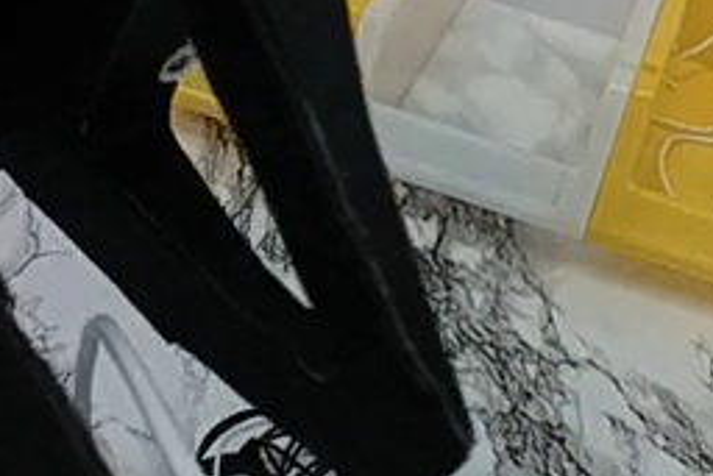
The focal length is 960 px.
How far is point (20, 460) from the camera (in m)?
0.061
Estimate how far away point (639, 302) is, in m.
0.425
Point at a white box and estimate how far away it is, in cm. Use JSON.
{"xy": [502, 40], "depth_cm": 52.2}
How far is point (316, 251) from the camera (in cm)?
8.9
